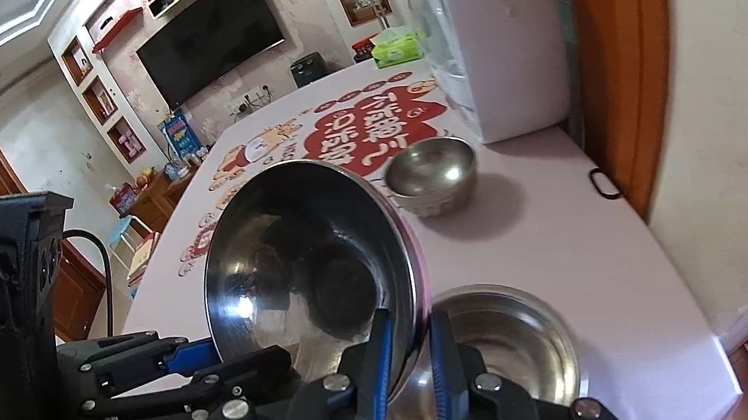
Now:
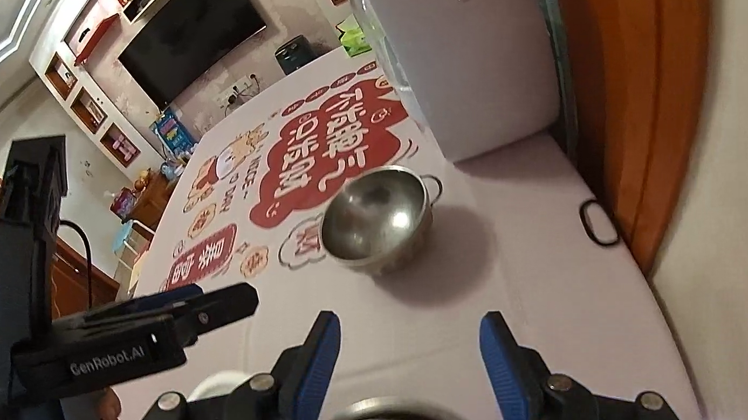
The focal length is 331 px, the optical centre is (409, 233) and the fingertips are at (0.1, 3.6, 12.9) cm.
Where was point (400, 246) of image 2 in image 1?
[455, 188]
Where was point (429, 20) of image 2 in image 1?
[487, 27]
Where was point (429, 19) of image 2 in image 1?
[487, 27]
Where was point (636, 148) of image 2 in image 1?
[627, 134]
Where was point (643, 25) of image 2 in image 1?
[632, 49]
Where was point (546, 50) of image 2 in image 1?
[564, 61]
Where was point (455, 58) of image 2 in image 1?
[502, 59]
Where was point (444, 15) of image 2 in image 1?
[498, 26]
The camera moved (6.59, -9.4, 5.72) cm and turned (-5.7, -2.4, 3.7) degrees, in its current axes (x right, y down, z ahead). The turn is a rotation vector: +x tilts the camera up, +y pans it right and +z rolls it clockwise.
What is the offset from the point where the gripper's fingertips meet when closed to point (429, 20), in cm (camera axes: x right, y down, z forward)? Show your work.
Match in image 1: (487, 27)
Lens distortion: too large to triangulate
Depth: about 21.9 cm
Right of the camera: about 1.5 cm
Down from the camera: about -16.7 cm
From the fingertips = (right, down, depth) - fingertips = (1.5, -16.7, 21.9) - (0.1, 3.6, 12.9) = (1.4, -20.3, 9.0) cm
Is that point where the fingertips would close? no
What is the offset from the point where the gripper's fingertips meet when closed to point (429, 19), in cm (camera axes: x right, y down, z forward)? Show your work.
Match in image 1: (487, 27)
Lens distortion: too large to triangulate
Depth: about 21.8 cm
Right of the camera: about 1.5 cm
Down from the camera: about -16.7 cm
From the fingertips = (right, down, depth) - fingertips = (1.5, -16.7, 21.8) - (0.1, 3.6, 12.9) = (1.4, -20.3, 8.9) cm
Is that point where the fingertips would close? no
